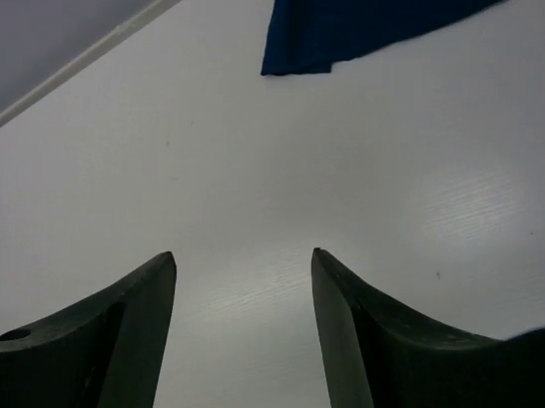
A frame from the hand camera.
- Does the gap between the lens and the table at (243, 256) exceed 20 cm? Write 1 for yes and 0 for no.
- 1
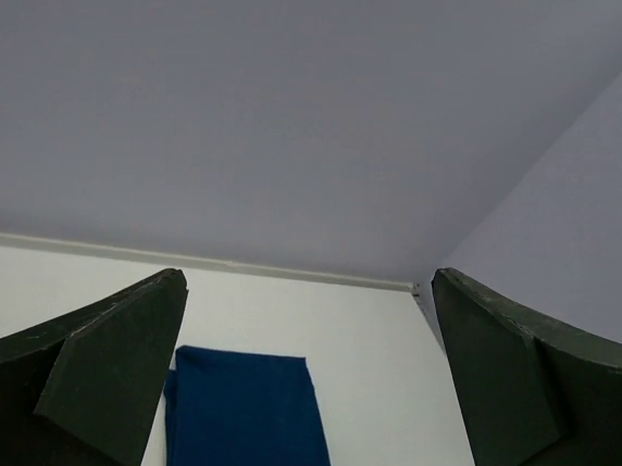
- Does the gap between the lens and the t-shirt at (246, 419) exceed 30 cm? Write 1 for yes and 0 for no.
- 1
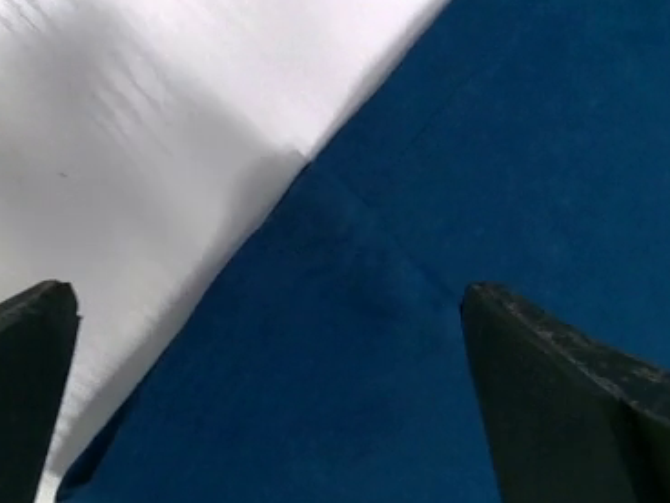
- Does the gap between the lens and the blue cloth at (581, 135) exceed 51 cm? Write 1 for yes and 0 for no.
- 0
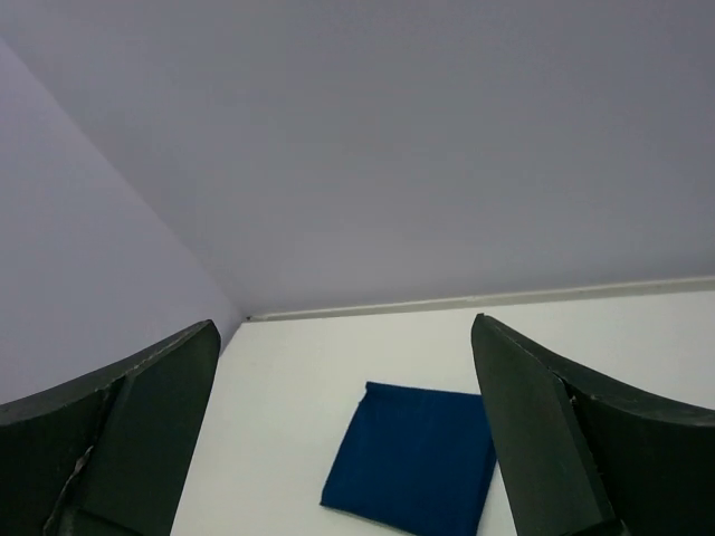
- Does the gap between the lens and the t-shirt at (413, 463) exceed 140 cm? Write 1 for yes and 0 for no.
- 0
